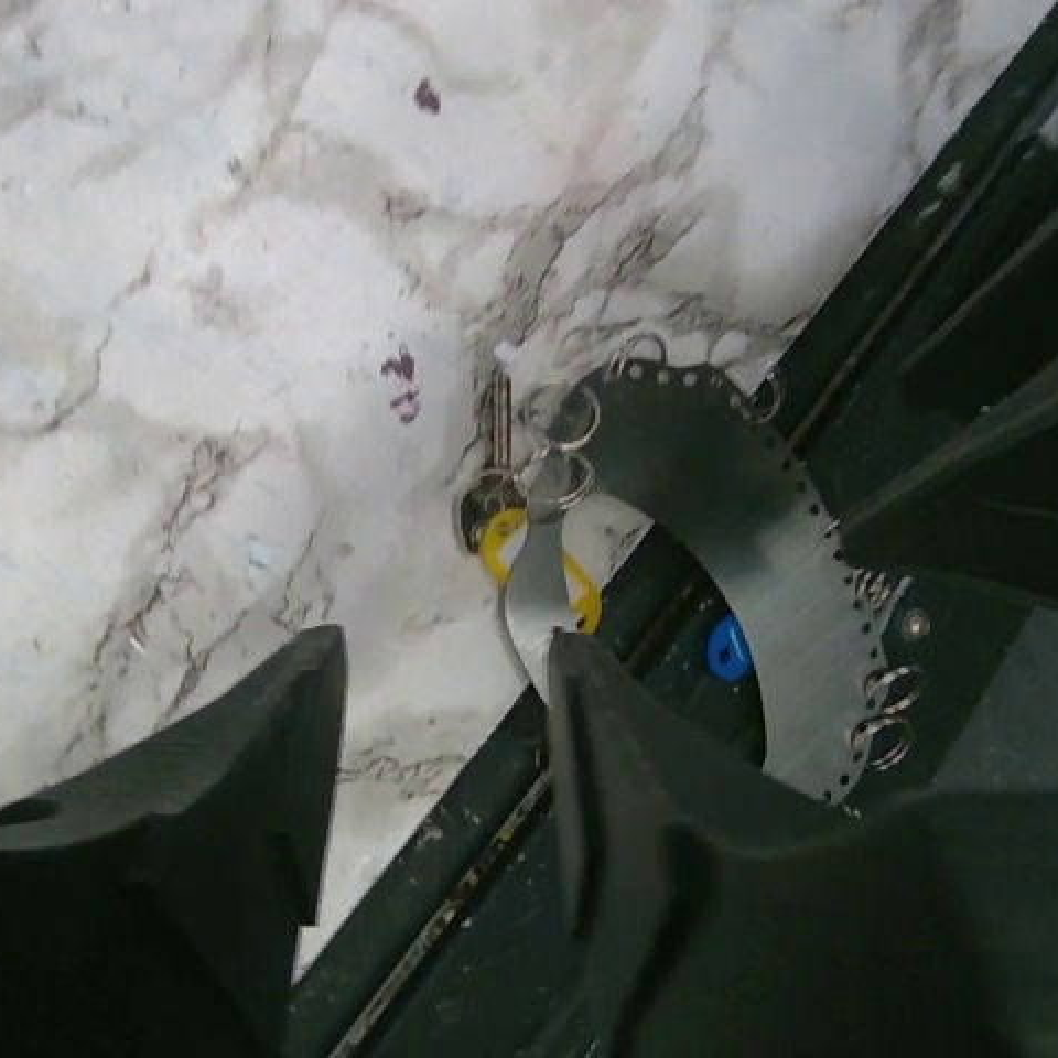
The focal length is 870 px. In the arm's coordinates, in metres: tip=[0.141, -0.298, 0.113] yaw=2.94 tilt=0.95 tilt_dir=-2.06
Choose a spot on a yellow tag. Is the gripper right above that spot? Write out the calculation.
Yellow tag: pixel (505, 534)
Going straight down, the gripper lands at: (328, 614)
Offset right in the image ≈ 0.052 m
Offset up in the image ≈ 0.023 m
Image right, in the arm's axes = (cos(yaw), sin(yaw)) = (cos(2.94), sin(2.94)) = (-0.980, 0.200)
Image up, in the arm's axes = (-sin(yaw), cos(yaw)) = (-0.200, -0.980)
Move = offset right × image right + offset up × image up = 0.052 × (-0.980, 0.200) + 0.023 × (-0.200, -0.980) = (-0.056, -0.012) m
New position = tip + move = (0.141, -0.298) + (-0.056, -0.012) = (0.085, -0.310) m
Length of the move = √((-0.056)² + (-0.012)²) = 0.057 m
Lined up (within 0.02 m)? 0.057 ≥ 0.02, so no
